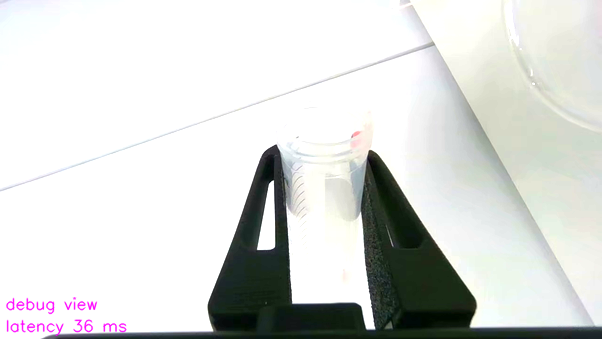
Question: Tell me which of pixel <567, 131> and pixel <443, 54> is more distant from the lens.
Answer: pixel <443, 54>

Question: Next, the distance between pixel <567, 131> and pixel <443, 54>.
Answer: roughly 0.176 m

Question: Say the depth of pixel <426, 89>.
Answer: roughly 0.372 m

